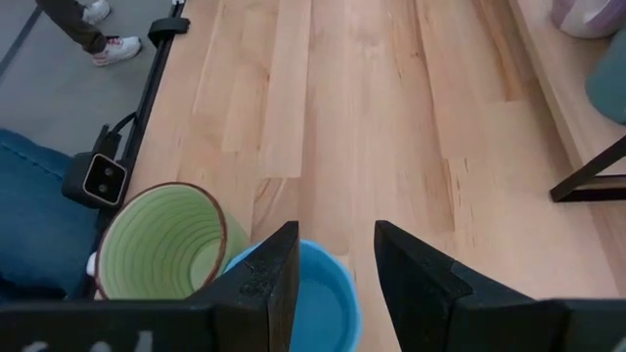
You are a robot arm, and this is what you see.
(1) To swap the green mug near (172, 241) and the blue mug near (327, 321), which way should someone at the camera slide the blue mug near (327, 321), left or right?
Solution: left
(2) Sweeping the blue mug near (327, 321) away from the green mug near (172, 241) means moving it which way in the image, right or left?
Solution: right
